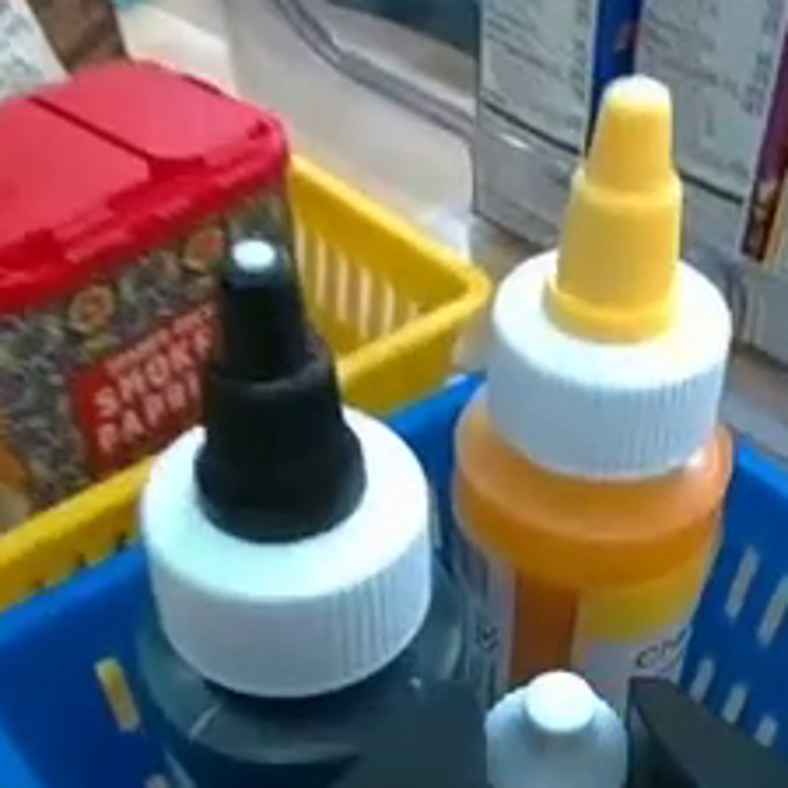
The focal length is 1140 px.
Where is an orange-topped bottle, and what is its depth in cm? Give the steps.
Location: (593, 443)
Edge pixels: (487, 383), (718, 397)
Span in pixels = sqrt((718 - 487)^2 + (397 - 383)^2) = 231 px
True span ≈ 2.6 cm
Distance from the camera = focal length * true span / span in pixels = 1140 * 2.6 / 231 = 12.8 cm
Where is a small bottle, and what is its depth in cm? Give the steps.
Location: (306, 628)
Edge pixels: (151, 595), (424, 485)
Span in pixels = sqrt((424 - 151)^2 + (595 - 485)^2) = 294 px
True span ≈ 2.7 cm
Distance from the camera = focal length * true span / span in pixels = 1140 * 2.7 / 294 = 10.5 cm
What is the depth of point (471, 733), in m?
0.093
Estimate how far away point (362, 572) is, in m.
0.099
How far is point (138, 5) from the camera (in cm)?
42.3
